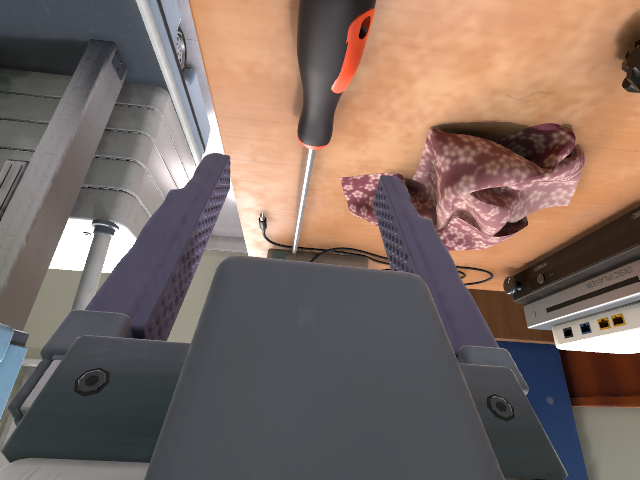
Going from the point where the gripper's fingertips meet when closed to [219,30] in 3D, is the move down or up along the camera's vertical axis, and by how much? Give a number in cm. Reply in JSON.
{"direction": "up", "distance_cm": 9.2}

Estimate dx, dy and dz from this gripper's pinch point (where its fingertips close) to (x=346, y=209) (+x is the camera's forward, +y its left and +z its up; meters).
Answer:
(0.209, -0.036, 0.005)

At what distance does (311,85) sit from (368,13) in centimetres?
4.9

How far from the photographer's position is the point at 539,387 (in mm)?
699

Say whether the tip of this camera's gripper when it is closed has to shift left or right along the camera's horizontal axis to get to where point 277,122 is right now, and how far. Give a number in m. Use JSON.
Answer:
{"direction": "left", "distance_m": 0.025}

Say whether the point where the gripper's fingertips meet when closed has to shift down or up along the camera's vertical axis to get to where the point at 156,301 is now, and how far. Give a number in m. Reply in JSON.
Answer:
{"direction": "down", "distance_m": 0.042}

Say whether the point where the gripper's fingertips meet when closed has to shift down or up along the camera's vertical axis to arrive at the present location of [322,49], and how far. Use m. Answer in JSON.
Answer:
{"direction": "up", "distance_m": 0.064}

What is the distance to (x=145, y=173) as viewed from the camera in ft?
2.692

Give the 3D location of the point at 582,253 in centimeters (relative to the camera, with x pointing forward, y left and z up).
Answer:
(39.2, -29.3, -1.5)

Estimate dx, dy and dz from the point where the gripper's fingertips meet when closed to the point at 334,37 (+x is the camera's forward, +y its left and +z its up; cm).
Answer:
(-0.3, -1.4, 6.6)

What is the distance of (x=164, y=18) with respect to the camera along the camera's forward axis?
80.5 centimetres

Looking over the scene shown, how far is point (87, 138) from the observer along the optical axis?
28.50 inches

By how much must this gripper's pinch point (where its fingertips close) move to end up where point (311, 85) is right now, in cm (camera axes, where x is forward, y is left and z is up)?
(2.9, -0.2, 5.8)

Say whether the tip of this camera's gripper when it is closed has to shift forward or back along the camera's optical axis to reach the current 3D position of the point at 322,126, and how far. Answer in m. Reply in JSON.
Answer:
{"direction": "forward", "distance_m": 0.063}

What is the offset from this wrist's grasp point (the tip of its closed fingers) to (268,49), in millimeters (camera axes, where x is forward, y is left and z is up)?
(44, 24, 86)

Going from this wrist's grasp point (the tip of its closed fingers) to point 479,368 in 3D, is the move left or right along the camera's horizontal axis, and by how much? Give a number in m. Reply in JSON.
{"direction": "right", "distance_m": 0.038}

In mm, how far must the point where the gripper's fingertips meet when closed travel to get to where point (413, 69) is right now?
113

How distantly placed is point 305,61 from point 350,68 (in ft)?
0.077

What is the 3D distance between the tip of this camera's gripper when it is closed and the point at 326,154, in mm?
137

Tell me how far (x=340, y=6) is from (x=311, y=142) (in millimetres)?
98
